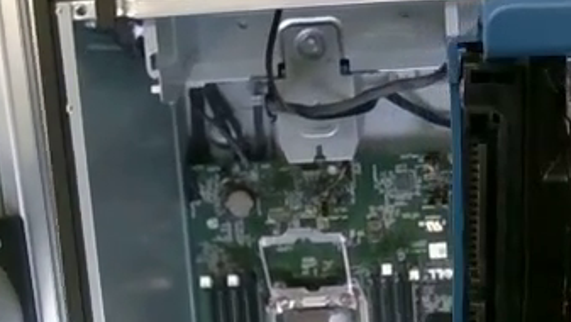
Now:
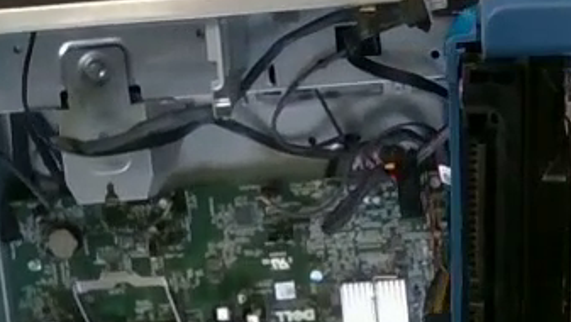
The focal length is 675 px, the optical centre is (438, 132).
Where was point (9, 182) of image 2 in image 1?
[191, 148]
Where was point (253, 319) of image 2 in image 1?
[414, 274]
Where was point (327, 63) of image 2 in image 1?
hidden
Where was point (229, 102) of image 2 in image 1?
hidden
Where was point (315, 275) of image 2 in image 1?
hidden
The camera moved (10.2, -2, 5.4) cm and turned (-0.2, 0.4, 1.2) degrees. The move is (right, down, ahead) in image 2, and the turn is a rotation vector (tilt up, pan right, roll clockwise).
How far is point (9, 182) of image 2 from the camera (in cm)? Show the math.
Same point in image 1: (191, 148)
Lens distortion: too large to triangulate
Estimated depth ≈ 45.7 cm
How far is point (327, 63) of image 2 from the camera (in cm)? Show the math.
Same point in image 1: hidden, so can't triangulate
Estimated depth ≈ 35.0 cm
